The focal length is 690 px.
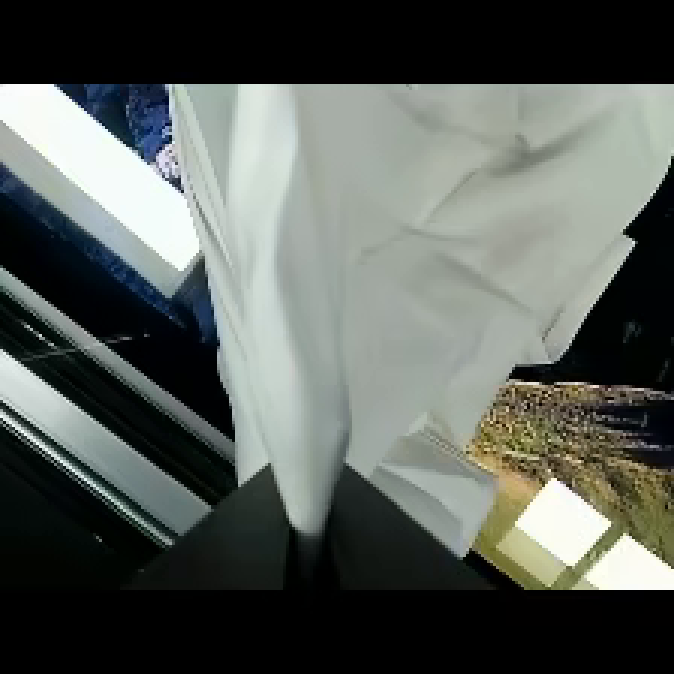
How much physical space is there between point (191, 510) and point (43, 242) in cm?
20.2

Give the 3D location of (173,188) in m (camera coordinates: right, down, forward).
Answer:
(-0.076, -0.118, 0.435)

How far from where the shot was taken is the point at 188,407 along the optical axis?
459mm

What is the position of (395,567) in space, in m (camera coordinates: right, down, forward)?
(0.019, 0.036, 0.129)

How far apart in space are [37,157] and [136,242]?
3.18 inches

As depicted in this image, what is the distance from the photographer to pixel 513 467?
44.9 centimetres

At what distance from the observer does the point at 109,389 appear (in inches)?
18.14

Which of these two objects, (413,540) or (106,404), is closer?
(413,540)

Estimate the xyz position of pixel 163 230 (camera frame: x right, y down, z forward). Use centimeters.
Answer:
(-8.2, -9.2, 44.0)

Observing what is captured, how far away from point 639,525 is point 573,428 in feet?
0.26

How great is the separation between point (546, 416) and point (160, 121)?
30.7 centimetres

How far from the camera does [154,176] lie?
43.4cm

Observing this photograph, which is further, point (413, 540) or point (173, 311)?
point (173, 311)

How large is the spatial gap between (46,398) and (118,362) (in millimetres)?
55

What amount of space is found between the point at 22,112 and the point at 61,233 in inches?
3.00

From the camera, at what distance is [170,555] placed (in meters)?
0.14

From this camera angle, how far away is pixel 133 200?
0.44m

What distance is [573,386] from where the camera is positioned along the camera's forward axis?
439 mm

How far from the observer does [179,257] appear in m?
0.44

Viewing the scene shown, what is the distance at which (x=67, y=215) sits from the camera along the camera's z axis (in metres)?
0.44
